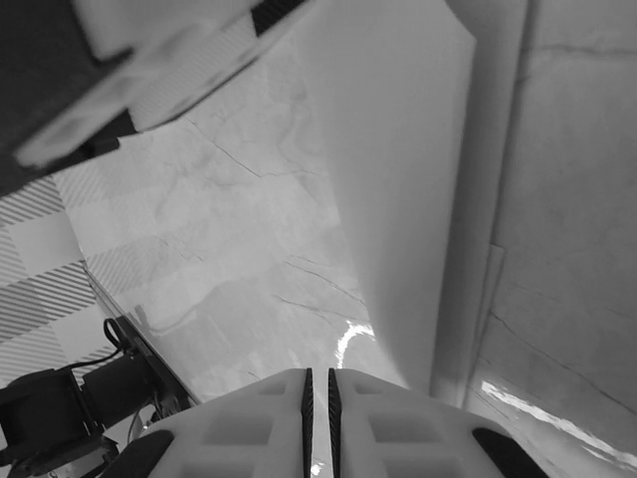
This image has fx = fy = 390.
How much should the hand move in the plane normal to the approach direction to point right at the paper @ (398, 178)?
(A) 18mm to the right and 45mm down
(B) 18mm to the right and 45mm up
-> B
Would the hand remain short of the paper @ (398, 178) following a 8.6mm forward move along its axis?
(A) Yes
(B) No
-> A
